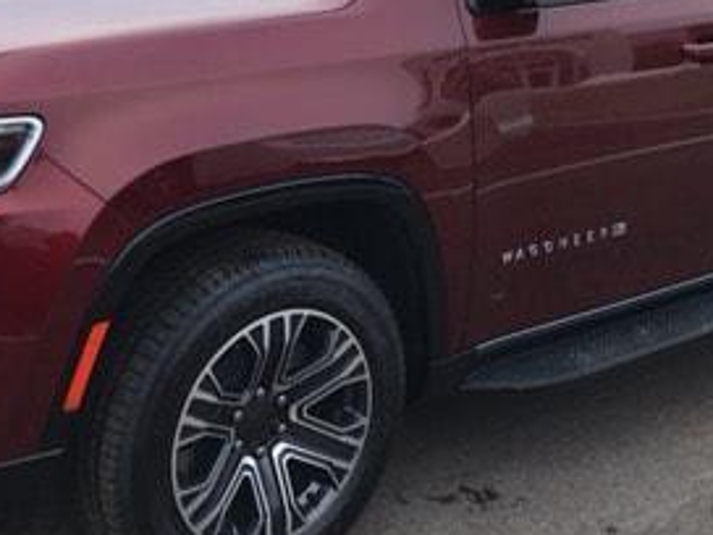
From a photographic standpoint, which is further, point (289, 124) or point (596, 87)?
point (596, 87)

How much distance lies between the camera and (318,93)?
3077mm

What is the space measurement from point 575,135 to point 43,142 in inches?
56.0

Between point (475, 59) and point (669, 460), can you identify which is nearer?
point (475, 59)

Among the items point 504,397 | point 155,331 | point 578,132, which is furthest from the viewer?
point 504,397

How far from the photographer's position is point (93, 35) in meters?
2.86

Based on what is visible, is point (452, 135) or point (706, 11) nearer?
point (452, 135)

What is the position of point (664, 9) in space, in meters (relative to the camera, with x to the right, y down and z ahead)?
(0.81, -0.68, 3.78)

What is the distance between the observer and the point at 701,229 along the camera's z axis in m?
4.09

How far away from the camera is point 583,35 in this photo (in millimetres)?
3553

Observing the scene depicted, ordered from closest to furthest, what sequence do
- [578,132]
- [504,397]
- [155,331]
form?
[155,331]
[578,132]
[504,397]

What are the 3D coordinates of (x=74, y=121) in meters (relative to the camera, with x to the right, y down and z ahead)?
(-0.54, -0.28, 2.74)

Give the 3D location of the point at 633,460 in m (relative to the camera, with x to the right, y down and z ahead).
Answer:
(0.78, 0.54, 4.14)

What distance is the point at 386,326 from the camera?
3.35 metres

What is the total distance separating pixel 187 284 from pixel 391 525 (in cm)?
101

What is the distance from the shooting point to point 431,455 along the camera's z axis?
412 centimetres

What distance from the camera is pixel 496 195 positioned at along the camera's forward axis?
11.3 feet

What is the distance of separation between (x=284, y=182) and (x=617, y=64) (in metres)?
1.05

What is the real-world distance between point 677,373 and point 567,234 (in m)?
1.32

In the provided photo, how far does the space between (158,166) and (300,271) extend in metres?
0.46

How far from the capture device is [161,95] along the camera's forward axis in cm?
286

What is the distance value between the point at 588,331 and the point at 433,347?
0.59 meters

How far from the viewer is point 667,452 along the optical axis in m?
4.20
